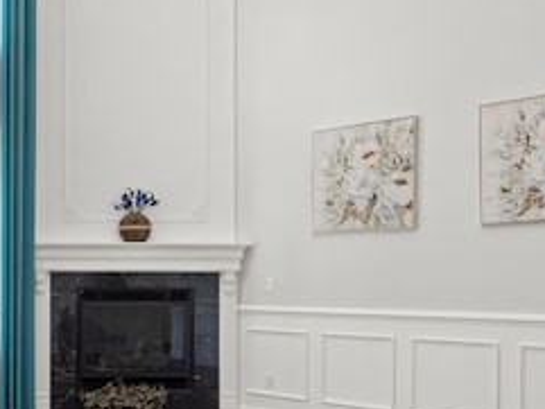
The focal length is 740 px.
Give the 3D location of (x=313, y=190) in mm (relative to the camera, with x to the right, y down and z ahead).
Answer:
(269, -84, 5562)

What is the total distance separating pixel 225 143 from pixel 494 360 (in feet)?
8.26

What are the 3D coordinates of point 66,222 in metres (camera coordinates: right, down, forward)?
(-1.62, 0.14, 5.65)

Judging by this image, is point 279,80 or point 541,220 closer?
point 541,220

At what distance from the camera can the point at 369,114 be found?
5.42m

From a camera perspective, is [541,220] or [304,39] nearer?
[541,220]

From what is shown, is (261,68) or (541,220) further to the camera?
(261,68)

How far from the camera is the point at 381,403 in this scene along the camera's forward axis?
16.9 feet

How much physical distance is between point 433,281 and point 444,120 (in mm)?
1043

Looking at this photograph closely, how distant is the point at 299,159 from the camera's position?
566 centimetres

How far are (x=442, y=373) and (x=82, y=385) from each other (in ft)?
8.61

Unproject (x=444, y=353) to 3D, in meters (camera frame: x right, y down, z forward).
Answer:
(1.09, 0.98, 4.97)

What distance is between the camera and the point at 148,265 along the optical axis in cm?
560

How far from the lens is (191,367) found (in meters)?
5.66

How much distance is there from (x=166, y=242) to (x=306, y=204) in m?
1.10

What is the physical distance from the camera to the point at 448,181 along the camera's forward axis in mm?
5089

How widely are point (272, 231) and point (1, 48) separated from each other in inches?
97.3

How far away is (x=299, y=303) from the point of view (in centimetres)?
554

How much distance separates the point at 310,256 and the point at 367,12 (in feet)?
5.70

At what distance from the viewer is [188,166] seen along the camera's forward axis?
5.87 meters

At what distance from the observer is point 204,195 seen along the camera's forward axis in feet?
19.2
